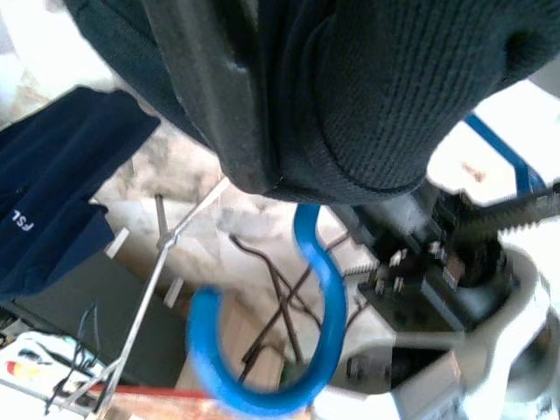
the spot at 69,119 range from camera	35 inches
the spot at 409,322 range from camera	6 inches
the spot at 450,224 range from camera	6 inches
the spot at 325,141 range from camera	3 inches
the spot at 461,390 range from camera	5 inches
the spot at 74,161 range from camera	33 inches
